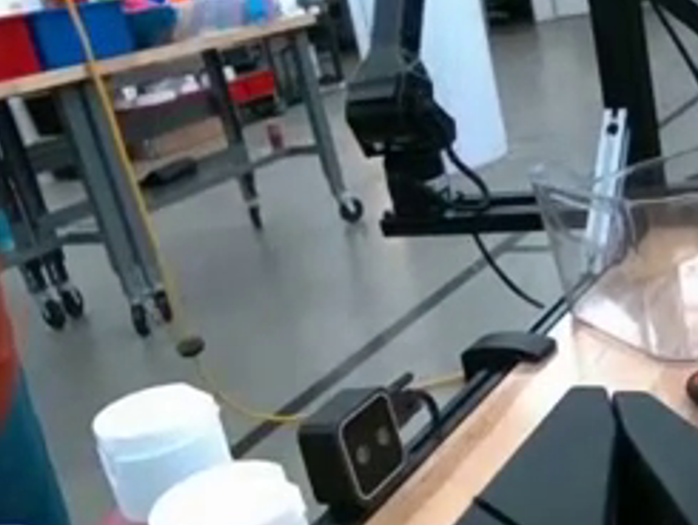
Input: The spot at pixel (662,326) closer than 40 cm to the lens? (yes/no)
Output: No
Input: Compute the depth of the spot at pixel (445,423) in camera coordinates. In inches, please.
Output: 21.5 in
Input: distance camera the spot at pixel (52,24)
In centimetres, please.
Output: 283.3 cm
